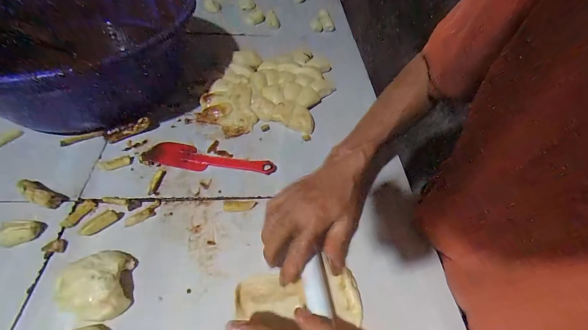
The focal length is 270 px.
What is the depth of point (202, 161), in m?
0.43
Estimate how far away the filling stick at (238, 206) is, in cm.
39.1
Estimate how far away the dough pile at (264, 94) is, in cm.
54.4
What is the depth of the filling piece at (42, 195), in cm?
37.8
